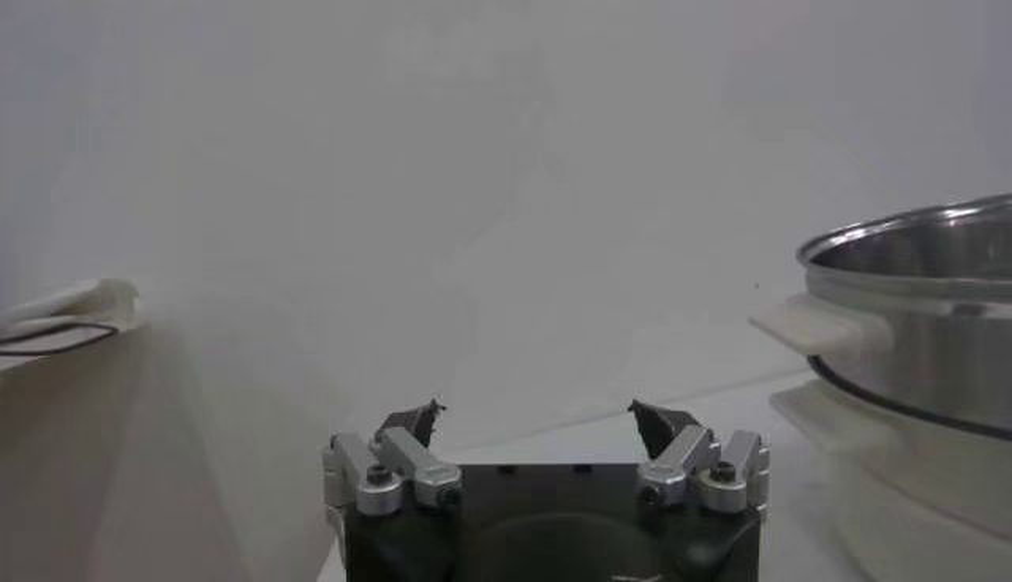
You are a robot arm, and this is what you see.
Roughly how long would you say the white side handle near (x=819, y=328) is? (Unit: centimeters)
Roughly 7.2 cm.
